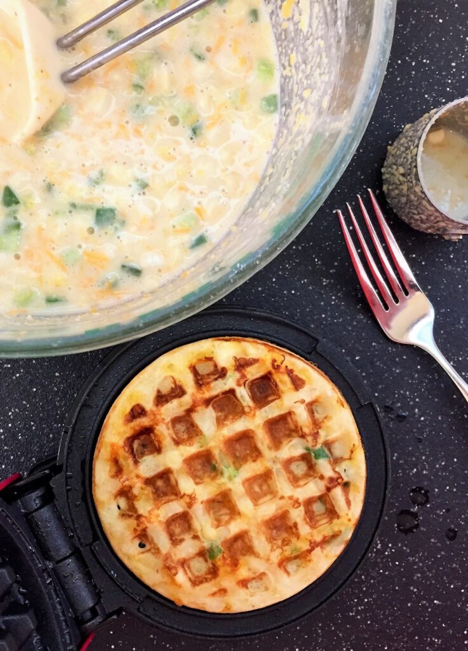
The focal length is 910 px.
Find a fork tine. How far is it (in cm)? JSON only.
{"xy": [362, 271], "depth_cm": 36.0}
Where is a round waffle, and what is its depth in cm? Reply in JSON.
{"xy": [229, 473], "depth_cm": 35.0}
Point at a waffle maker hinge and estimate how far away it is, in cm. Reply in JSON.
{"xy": [59, 546], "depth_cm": 33.9}
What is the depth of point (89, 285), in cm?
31.8
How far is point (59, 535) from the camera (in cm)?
34.0
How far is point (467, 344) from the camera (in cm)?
37.4
